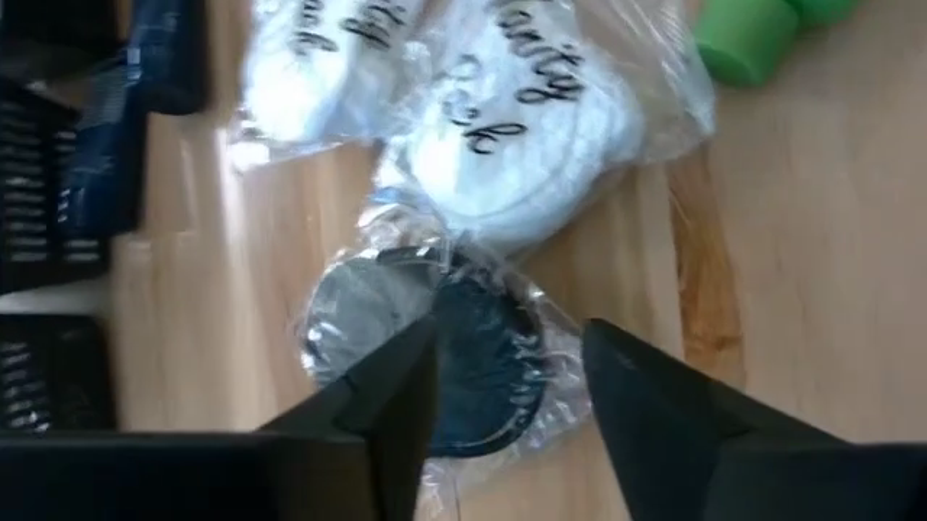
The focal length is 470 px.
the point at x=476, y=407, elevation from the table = 3.2 cm.
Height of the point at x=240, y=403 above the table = 0.0 cm.
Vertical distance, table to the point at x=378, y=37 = 2.6 cm.
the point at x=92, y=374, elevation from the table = 1.5 cm.
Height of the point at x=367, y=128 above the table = 2.7 cm.
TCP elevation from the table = 6.4 cm.
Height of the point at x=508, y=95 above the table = 2.2 cm.
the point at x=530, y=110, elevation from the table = 2.2 cm.
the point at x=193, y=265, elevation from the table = 0.0 cm.
